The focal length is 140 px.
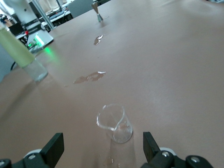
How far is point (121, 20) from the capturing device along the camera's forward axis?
0.80m

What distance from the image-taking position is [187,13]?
1.742ft

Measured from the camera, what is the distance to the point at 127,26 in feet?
2.26

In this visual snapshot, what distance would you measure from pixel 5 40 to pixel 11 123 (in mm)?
301

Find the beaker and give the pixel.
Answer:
(115,122)

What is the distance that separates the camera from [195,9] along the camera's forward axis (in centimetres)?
53.1

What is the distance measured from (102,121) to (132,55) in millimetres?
256

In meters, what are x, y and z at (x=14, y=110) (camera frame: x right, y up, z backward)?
(-0.363, -0.096, -0.495)

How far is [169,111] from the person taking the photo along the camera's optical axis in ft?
0.84

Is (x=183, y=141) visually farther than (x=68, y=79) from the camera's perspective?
No

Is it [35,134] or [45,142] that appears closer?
[45,142]

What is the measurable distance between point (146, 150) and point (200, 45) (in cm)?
35.1

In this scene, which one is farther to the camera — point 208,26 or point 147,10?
point 147,10

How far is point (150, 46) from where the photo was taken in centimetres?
45.9

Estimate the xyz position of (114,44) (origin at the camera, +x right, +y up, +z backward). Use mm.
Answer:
(7, 172, -584)

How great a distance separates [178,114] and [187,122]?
2.2 cm

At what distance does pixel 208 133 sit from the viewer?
8.12 inches

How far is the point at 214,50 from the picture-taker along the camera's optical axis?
32.9 cm
